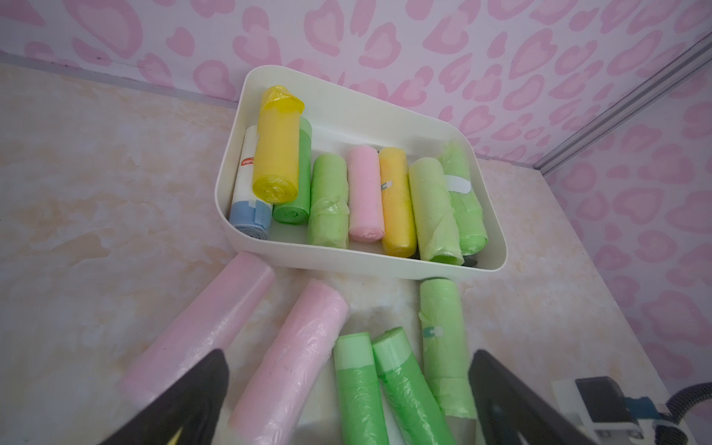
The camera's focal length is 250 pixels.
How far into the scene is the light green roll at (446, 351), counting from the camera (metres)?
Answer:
The depth is 0.272 metres.
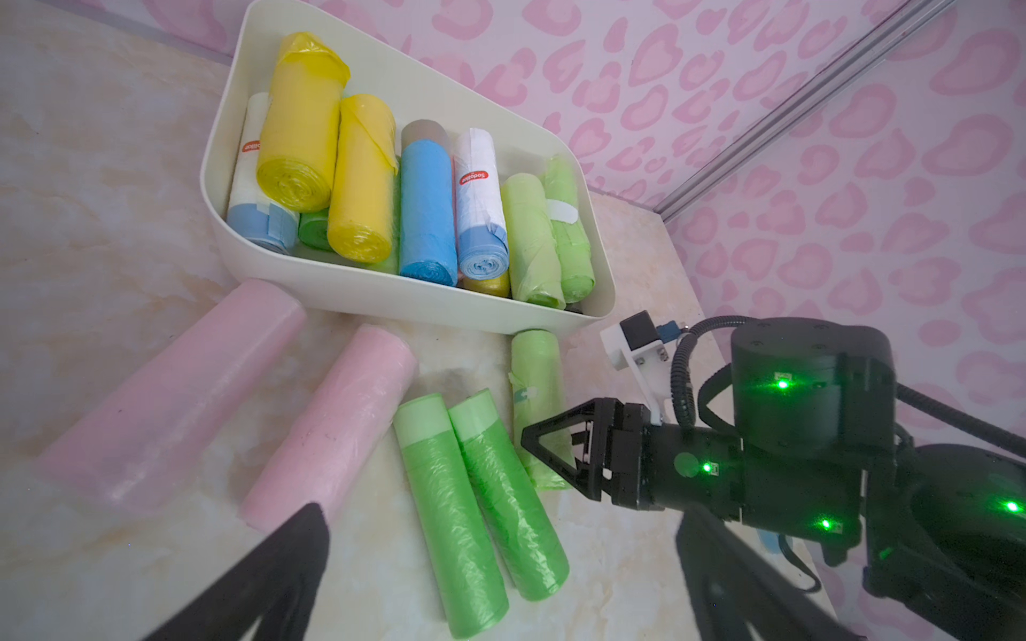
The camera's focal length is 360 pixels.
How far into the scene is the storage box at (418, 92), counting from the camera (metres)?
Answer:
The depth is 0.388 metres.
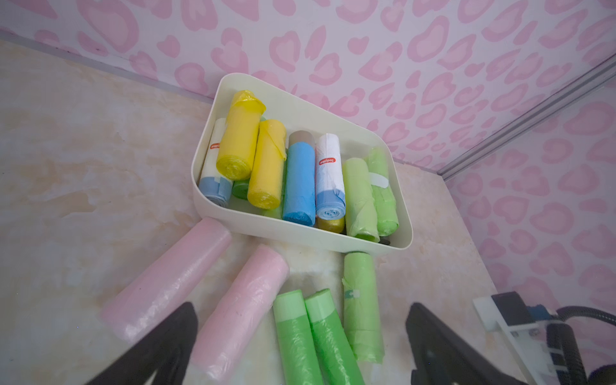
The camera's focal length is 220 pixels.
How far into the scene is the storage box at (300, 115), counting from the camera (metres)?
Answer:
The depth is 0.437 metres.
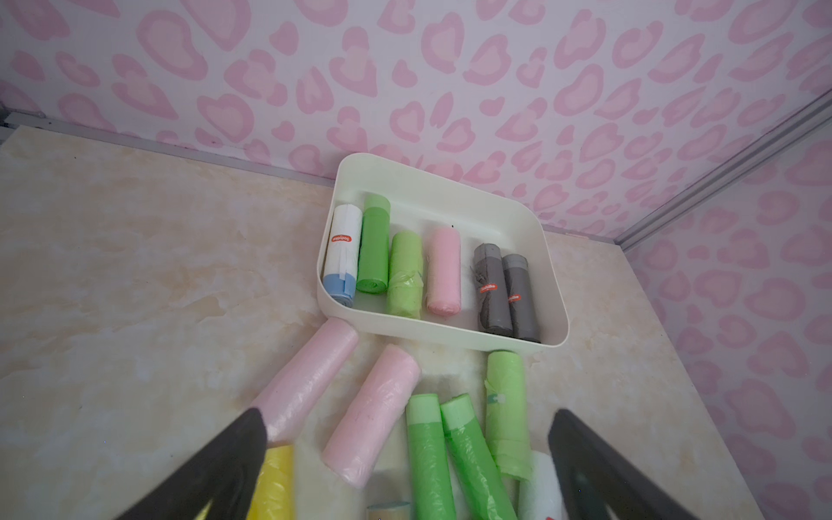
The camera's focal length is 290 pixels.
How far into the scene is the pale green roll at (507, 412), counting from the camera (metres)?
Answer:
The depth is 0.353 metres.
